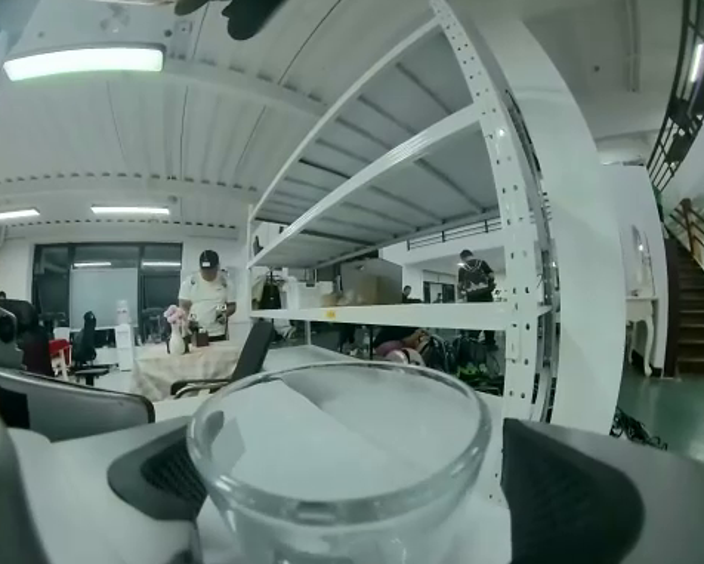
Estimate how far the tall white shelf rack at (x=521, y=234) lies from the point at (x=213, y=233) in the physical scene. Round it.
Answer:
5.3 meters
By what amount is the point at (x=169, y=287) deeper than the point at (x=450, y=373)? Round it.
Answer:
2.2 meters
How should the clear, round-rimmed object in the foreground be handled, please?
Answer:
Gently, as it may be breakable
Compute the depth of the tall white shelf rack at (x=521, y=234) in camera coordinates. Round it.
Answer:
0.3 meters
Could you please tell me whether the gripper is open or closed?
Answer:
Partly open, around a clear object
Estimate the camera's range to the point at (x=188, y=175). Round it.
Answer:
2.5 meters
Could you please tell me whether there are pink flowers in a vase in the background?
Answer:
Yes, there are.
